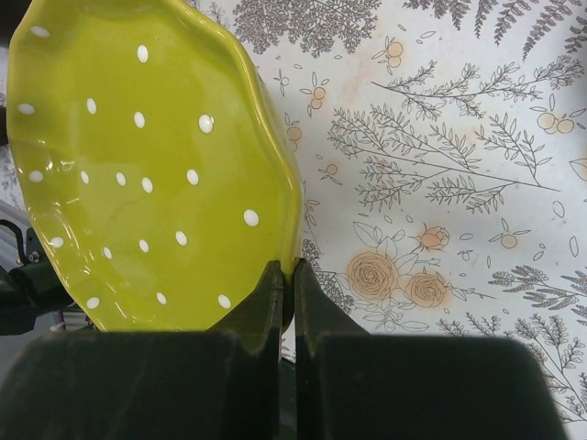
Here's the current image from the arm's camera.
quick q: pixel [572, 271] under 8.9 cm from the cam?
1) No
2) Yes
1
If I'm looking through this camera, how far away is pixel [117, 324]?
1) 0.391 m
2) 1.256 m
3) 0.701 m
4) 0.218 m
4
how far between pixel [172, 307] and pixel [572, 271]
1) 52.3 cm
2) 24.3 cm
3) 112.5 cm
2
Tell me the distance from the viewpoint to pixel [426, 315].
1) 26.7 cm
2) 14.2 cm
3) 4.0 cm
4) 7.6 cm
1
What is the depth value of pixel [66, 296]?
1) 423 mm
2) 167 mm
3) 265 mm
1
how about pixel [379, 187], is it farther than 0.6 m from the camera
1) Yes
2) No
2
